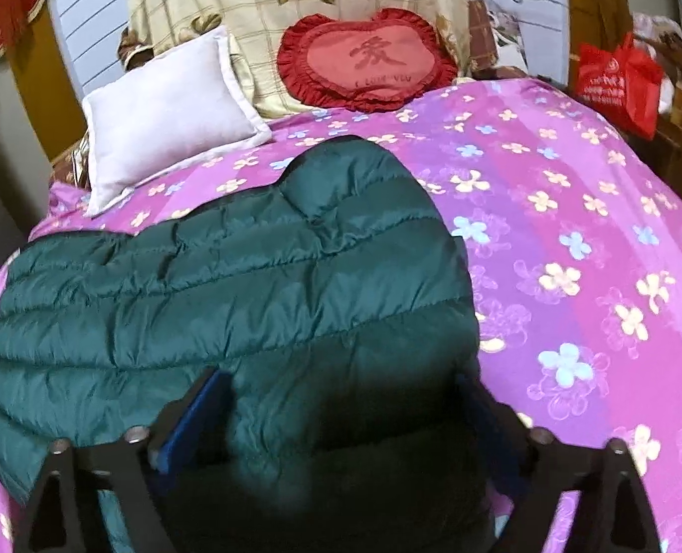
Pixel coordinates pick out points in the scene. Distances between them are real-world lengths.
direct distance the spot at pixel (77, 297)–the spot at pixel (434, 486):
21 centimetres
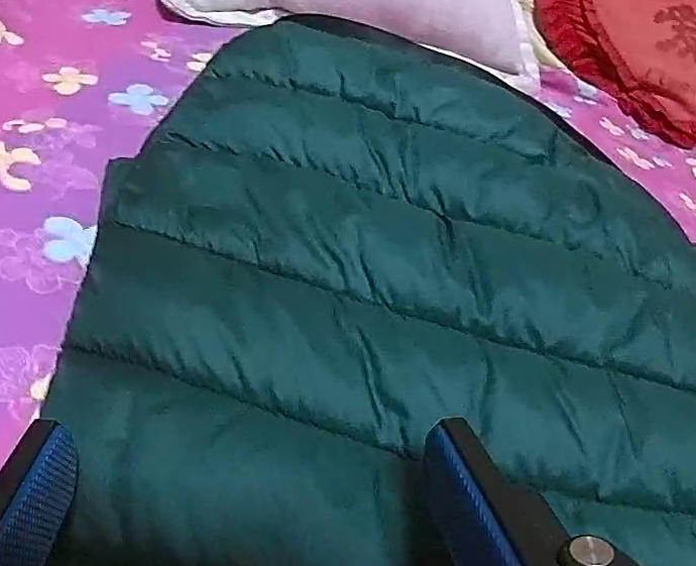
direct distance the spot at pixel (484, 78)–the spot at pixel (206, 236):
14 centimetres
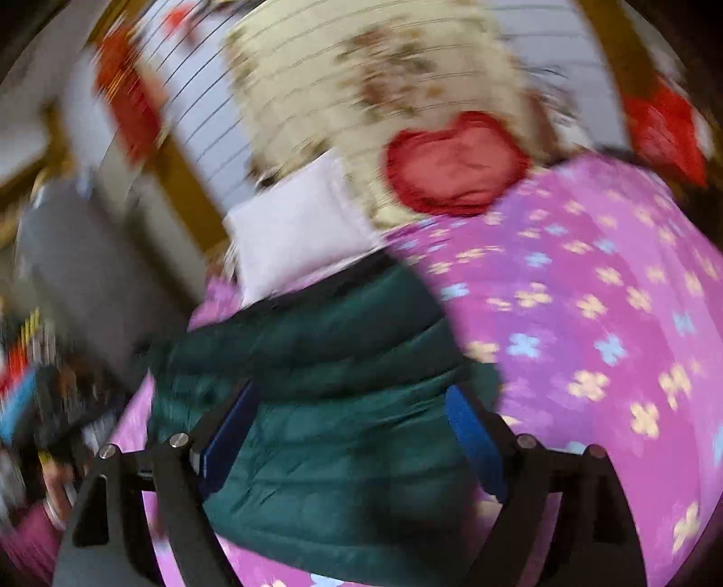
direct distance the spot at pixel (487, 301)–the spot at pixel (443, 454):
24 centimetres
